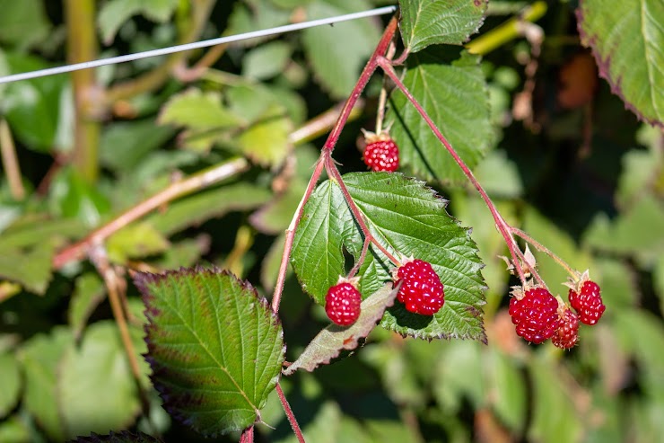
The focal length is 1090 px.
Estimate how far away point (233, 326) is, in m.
0.36
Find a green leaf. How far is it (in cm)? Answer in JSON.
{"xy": [397, 234], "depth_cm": 37.6}
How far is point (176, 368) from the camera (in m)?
0.35
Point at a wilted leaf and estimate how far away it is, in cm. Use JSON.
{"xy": [344, 334], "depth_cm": 35.2}
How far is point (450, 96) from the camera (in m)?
0.43
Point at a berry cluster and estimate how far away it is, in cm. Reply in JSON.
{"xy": [555, 313], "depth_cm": 36.4}
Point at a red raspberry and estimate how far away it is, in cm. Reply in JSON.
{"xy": [420, 287], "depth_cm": 34.7}
